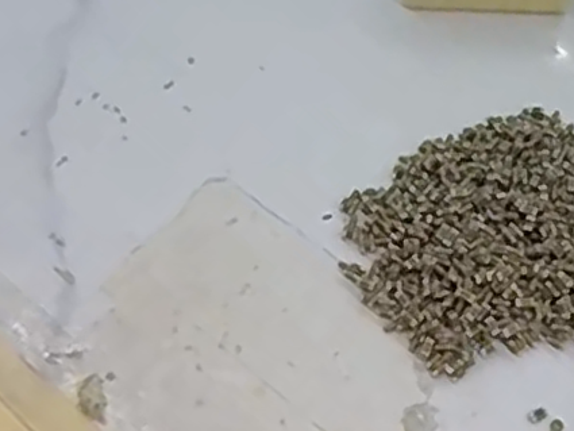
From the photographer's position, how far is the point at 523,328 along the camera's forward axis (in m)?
0.264

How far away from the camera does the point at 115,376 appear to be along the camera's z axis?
0.895 ft

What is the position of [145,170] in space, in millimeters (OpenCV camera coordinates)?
(-47, -15, 307)

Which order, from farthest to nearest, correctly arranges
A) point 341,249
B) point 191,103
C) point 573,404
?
1. point 191,103
2. point 341,249
3. point 573,404

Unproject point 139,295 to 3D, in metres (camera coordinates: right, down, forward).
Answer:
(-0.046, 0.025, 0.285)

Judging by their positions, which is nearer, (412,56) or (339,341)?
(339,341)

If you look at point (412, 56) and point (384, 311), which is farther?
point (412, 56)

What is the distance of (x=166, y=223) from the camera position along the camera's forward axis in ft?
0.976

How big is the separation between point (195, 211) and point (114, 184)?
0.030m

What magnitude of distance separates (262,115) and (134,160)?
0.047 metres

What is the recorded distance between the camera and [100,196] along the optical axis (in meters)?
0.304

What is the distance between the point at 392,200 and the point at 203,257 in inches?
2.54

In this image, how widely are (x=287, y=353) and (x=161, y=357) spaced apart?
38mm

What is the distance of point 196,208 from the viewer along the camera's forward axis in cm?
29.8

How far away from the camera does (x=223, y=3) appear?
13.18 inches

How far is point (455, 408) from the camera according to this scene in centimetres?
25.8

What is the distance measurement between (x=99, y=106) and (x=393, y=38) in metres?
0.110

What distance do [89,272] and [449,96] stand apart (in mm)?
138

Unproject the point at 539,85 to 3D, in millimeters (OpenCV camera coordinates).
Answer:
(94, -48, 312)

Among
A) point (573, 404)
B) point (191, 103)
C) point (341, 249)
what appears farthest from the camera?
point (191, 103)

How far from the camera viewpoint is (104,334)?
11.04 inches

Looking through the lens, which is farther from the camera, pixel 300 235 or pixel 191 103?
pixel 191 103

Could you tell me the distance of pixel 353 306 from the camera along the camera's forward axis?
0.277 metres
